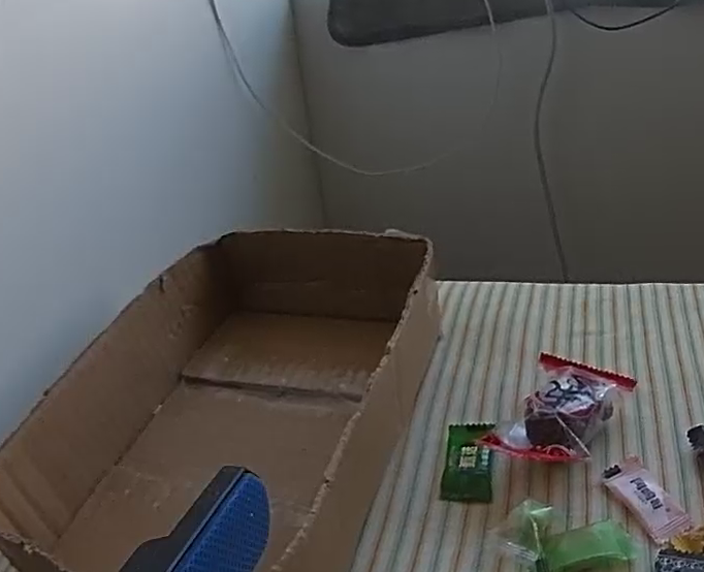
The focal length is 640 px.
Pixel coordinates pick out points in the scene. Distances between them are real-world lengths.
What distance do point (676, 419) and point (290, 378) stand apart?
220mm

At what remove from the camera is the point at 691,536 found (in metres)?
0.228

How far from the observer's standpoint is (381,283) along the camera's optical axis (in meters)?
0.402

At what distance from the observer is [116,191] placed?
1.497 feet

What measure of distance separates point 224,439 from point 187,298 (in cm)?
10.9

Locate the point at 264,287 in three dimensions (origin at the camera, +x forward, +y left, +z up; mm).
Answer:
(442, 61, -1)

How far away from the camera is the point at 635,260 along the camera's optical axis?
2.406ft

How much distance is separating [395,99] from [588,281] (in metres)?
0.332

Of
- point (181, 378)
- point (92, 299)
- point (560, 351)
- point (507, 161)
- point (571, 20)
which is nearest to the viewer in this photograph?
point (560, 351)

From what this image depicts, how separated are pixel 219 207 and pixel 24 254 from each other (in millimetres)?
254

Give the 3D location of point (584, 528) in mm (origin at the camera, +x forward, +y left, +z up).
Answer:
(248, -97, -106)

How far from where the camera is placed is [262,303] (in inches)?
17.58

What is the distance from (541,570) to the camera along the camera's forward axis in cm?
24.0

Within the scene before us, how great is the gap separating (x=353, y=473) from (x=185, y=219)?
0.357m

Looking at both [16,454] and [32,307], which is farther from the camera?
[32,307]

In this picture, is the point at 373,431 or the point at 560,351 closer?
the point at 373,431

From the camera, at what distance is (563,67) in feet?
2.135

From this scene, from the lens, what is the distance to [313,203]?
2.676 feet

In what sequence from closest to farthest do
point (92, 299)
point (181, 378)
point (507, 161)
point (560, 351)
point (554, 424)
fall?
point (554, 424)
point (560, 351)
point (181, 378)
point (92, 299)
point (507, 161)

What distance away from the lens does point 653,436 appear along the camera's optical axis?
0.948 ft

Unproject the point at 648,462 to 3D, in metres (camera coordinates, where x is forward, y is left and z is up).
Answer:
(0.275, -0.141, -0.087)

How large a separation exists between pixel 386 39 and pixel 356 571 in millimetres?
603
